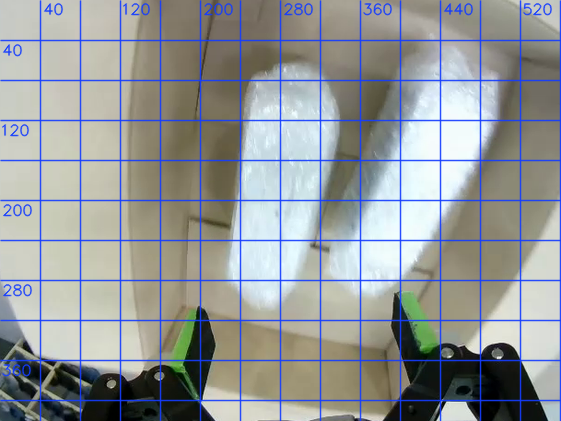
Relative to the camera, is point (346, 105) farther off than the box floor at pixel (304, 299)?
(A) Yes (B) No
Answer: B
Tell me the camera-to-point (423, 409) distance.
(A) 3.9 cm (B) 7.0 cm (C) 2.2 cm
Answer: B
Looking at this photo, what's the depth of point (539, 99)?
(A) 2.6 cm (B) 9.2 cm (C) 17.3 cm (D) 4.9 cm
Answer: C
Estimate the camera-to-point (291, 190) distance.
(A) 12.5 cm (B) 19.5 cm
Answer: B
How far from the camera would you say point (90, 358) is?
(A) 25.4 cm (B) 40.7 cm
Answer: A
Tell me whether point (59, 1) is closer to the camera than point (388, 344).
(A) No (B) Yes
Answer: B
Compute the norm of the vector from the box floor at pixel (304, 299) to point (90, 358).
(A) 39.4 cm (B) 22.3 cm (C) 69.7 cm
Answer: B
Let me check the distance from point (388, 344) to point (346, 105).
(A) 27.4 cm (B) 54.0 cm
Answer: A
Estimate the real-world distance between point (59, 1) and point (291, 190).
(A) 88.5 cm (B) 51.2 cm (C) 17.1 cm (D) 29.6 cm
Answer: C
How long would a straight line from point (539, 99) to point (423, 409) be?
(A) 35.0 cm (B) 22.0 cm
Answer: B
